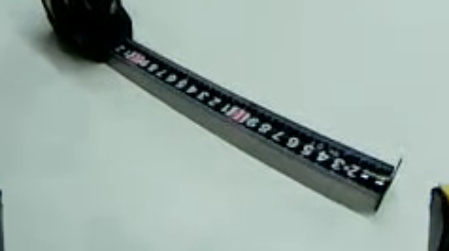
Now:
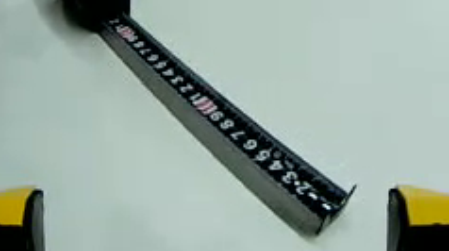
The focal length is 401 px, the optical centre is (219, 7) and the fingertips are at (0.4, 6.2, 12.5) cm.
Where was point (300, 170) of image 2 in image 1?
[346, 156]
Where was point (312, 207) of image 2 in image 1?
[367, 185]
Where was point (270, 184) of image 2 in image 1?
[322, 174]
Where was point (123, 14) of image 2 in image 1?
[127, 39]
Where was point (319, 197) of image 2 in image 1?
[371, 175]
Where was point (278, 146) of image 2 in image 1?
[319, 138]
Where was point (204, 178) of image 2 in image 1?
[245, 182]
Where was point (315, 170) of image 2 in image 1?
[360, 153]
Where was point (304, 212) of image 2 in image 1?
[360, 191]
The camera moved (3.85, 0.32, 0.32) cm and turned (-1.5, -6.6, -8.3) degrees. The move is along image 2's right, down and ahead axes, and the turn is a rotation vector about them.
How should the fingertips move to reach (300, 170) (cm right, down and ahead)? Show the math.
Same point in image 1: (346, 156)
Lens distortion: significant, but it mostly cancels in the depth
Corrected for the turn = (346, 156) rotated by (1.5, 6.6, 8.3) degrees = (374, 171)
Parallax in x = 374 - 300 = 74 px
Pixels from centre = 374 - 219 = 155 px
Depth = (focal length * move right - pixels from centre * move ahead) / parallax = (401 * 3.85 - 155 * 0.32) / 74 = (1543.85 - 49.6) / 74 = 1494.25 / 74 = 20.2 cm
Right of the camera: about 4.4 cm
Down from the camera: about 8.8 cm
From the fingertips = (right, down, depth) - fingertips = (4.4, 8.8, 20.2) - (0.4, 6.2, 12.5) = (4.0, 2.6, 7.7) cm
Between the fingers? no
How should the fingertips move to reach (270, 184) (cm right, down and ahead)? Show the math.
Same point in image 1: (322, 174)
Lens distortion: significant, but it mostly cancels in the depth
Corrected for the turn = (322, 174) rotated by (1.5, 6.6, 8.3) degrees = (346, 184)
Parallax in x = 346 - 270 = 76 px
Pixels from centre = 346 - 219 = 127 px
Depth = (focal length * move right - pixels from centre * move ahead) / parallax = (401 * 3.85 - 127 * 0.32) / 76 = (1543.85 - 40.64) / 76 = 1503.21 / 76 = 19.8 cm
Right of the camera: about 2.7 cm
Down from the camera: about 9.4 cm
From the fingertips = (right, down, depth) - fingertips = (2.7, 9.4, 19.8) - (0.4, 6.2, 12.5) = (2.3, 3.2, 7.3) cm
Between the fingers? no
